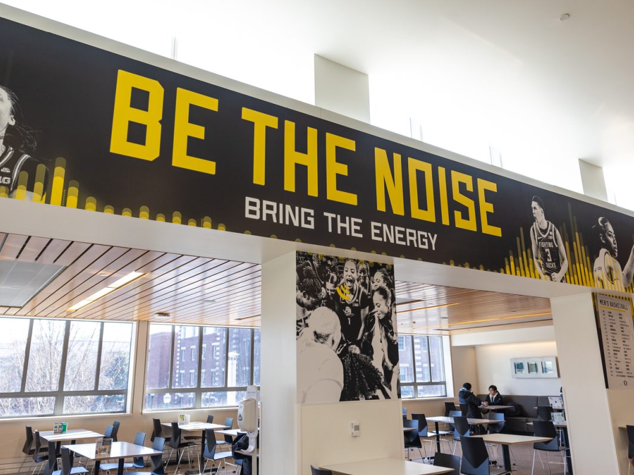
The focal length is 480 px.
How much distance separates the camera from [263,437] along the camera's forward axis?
13.1ft

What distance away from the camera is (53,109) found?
2696 millimetres

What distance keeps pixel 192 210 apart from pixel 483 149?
4.66 meters

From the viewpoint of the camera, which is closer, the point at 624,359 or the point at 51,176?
the point at 51,176

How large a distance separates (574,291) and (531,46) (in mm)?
3235

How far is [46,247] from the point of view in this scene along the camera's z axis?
4.01 meters

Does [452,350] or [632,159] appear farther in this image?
[452,350]

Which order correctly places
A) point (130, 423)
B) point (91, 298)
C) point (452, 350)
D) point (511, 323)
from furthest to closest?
point (452, 350)
point (511, 323)
point (130, 423)
point (91, 298)

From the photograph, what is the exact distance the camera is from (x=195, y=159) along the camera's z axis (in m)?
3.16

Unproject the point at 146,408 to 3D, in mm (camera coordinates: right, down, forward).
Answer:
(-3480, 3496, 9722)

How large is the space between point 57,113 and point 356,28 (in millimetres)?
2560

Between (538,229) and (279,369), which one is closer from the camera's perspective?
(279,369)

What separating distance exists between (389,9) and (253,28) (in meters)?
1.15

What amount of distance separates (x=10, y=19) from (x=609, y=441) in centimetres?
709

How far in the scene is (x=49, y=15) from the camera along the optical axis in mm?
3929

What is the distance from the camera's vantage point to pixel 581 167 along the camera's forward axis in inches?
275

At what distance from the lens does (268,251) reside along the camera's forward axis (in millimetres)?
3789

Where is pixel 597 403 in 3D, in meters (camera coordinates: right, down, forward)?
(3.42, 2.03, 5.95)

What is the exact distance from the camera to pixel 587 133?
6.17 metres

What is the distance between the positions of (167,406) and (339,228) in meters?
7.87

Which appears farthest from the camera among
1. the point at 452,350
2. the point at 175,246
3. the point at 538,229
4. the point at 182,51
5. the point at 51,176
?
the point at 452,350

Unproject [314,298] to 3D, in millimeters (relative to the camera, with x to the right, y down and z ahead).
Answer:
(-20, 488, 3823)

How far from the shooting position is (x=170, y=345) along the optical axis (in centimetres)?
1033
